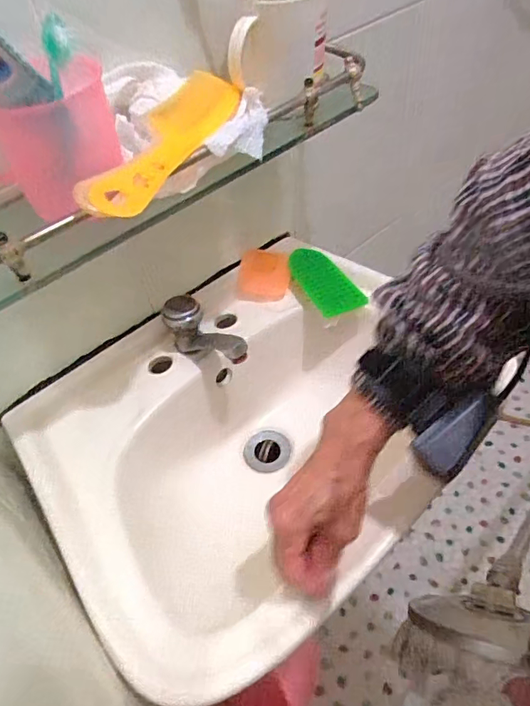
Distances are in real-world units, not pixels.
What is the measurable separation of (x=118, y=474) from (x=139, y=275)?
25.6 centimetres

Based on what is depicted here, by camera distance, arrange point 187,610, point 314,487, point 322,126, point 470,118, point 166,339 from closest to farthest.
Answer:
1. point 314,487
2. point 187,610
3. point 322,126
4. point 166,339
5. point 470,118

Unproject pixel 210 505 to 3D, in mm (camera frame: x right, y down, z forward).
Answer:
(-61, 171, 512)

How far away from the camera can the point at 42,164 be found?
1.153 feet

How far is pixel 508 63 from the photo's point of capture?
0.903m

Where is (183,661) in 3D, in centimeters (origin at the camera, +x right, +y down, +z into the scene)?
(-6.2, 23.4, 34.3)

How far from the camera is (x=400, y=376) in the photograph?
31.6 cm

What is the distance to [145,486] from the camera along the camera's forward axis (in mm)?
478

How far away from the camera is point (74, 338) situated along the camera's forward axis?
1.831ft

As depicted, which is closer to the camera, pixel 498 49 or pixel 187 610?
pixel 187 610

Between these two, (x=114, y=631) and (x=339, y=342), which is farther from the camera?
(x=339, y=342)

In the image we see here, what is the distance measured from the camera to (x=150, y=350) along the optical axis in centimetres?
56.5

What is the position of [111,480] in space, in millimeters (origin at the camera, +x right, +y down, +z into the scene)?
(-154, 129, 458)

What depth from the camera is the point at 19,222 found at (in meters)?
0.415

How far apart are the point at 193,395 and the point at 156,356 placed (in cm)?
6.6

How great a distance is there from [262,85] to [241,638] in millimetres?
522

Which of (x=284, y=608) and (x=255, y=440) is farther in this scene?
(x=255, y=440)

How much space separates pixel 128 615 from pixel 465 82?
0.984 m

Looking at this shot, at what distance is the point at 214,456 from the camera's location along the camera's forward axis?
565 millimetres

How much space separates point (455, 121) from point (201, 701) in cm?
102.9

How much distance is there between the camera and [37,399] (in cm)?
50.9

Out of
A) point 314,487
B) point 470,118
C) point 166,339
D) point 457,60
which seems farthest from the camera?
point 470,118

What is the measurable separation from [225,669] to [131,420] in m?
0.261
